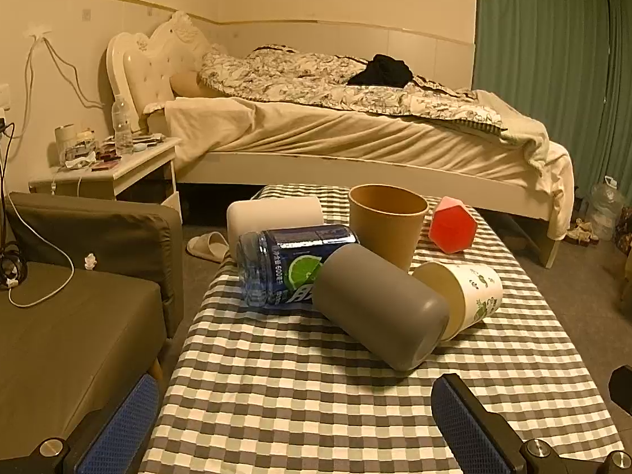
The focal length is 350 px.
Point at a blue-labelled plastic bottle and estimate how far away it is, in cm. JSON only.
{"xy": [279, 262], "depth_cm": 29.2}
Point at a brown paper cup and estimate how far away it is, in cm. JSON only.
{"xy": [385, 215], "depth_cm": 31.2}
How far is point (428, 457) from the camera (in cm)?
19.8
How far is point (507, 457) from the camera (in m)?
0.061
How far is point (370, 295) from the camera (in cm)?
25.5
